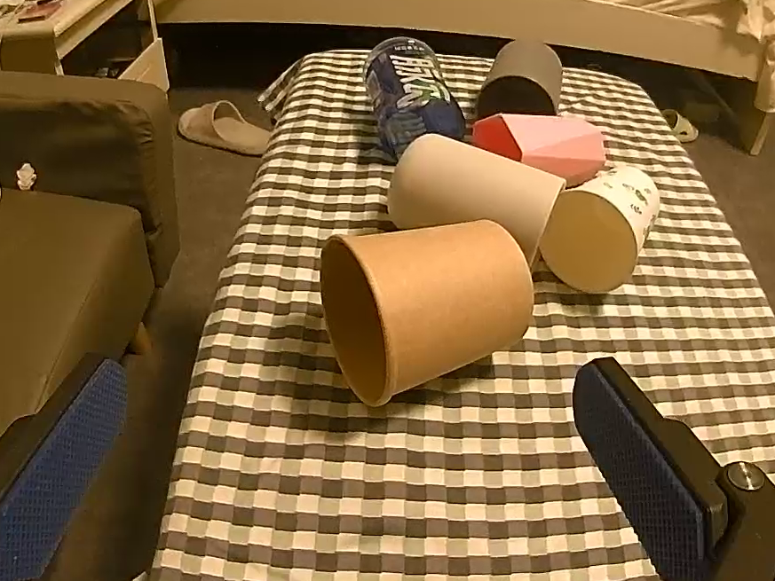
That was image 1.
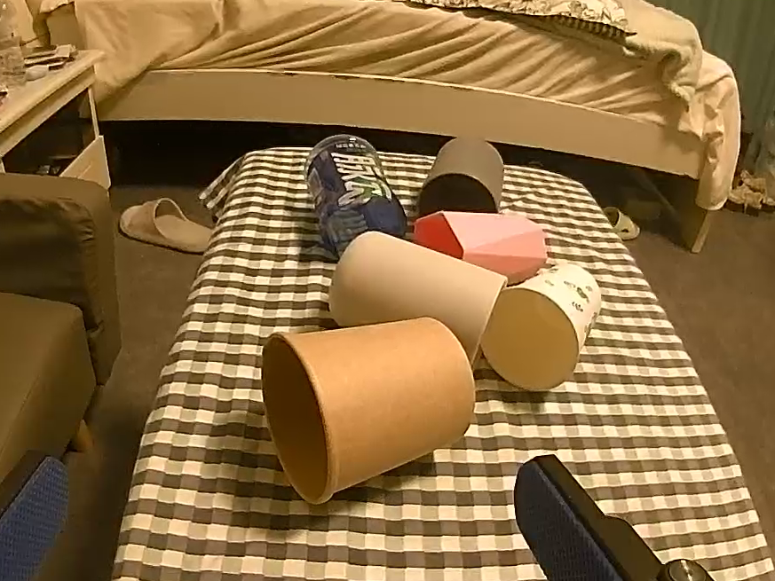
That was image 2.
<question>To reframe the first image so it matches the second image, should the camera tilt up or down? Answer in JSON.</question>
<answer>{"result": "up"}</answer>
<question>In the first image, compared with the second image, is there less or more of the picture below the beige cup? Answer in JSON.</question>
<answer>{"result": "more"}</answer>
